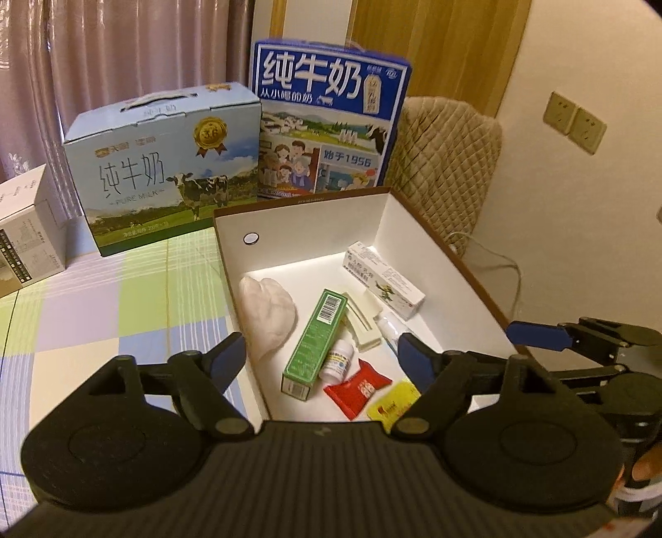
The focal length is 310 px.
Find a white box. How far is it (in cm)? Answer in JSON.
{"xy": [446, 265], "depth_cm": 34.9}
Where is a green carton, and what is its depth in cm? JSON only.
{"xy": [315, 339], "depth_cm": 30.4}
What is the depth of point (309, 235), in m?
0.42
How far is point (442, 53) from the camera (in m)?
0.51
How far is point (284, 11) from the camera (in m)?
0.61
